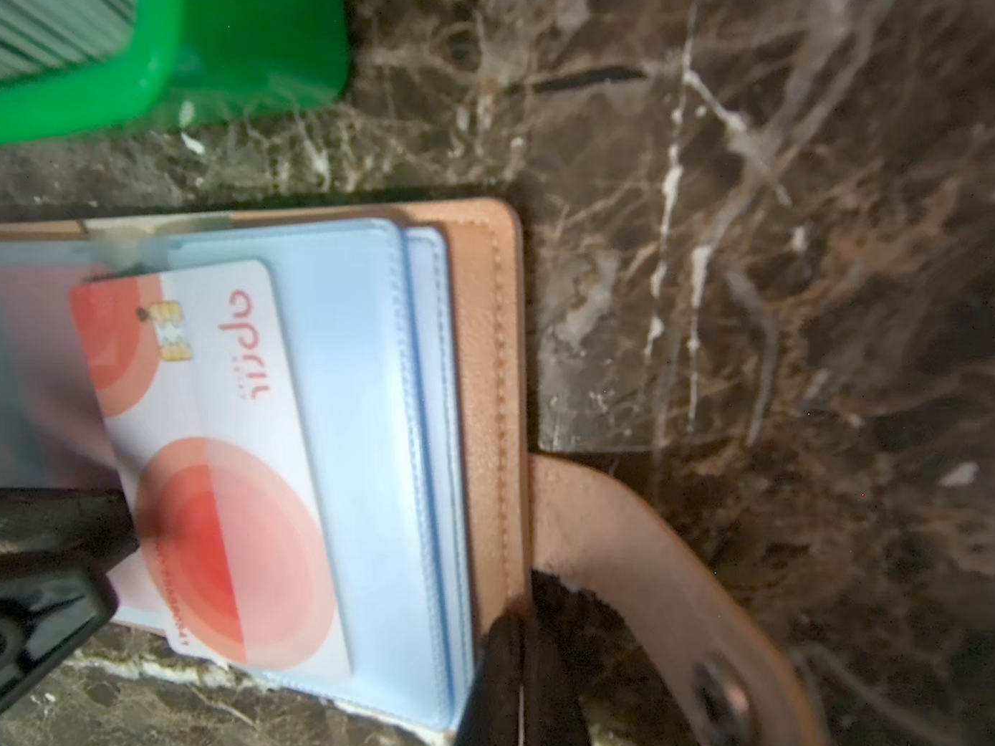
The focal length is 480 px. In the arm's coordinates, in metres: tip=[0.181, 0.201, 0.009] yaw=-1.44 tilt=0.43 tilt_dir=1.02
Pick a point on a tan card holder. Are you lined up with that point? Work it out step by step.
Tan card holder: at (490, 365)
Where the gripper would land: (522, 625)
Offset right in the image: about -0.002 m
Offset up in the image: about 0.052 m
Image right, in the arm's axes = (cos(yaw), sin(yaw)) = (cos(-1.44), sin(-1.44)) = (0.130, -0.991)
Image up, in the arm's axes = (-sin(yaw), cos(yaw)) = (0.991, 0.130)
Move = offset right * image right + offset up * image up = -0.002 * (0.130, -0.991) + 0.052 * (0.991, 0.130) = (0.051, 0.009) m
New position = tip + move = (0.181, 0.201) + (0.051, 0.009) = (0.232, 0.210) m
Length of the move = sqrt(0.051^2 + 0.009^2) = 0.052 m
Lined up (within 0.02 m)? 0.052 >= 0.02, so no
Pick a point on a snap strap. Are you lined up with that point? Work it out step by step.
Snap strap: at (654, 573)
Where the gripper would land: (522, 625)
Offset right in the image: about 0.025 m
Offset up in the image: about 0.020 m
Image right, in the arm's axes = (cos(yaw), sin(yaw)) = (cos(-1.44), sin(-1.44)) = (0.130, -0.991)
Image up, in the arm's axes = (-sin(yaw), cos(yaw)) = (0.991, 0.130)
Move = offset right * image right + offset up * image up = 0.025 * (0.130, -0.991) + 0.020 * (0.991, 0.130) = (0.023, -0.022) m
New position = tip + move = (0.181, 0.201) + (0.023, -0.022) = (0.204, 0.179) m
Length of the move = sqrt(0.023^2 + (-0.022)^2) = 0.032 m
Lined up (within 0.02 m)? 0.032 >= 0.02, so no
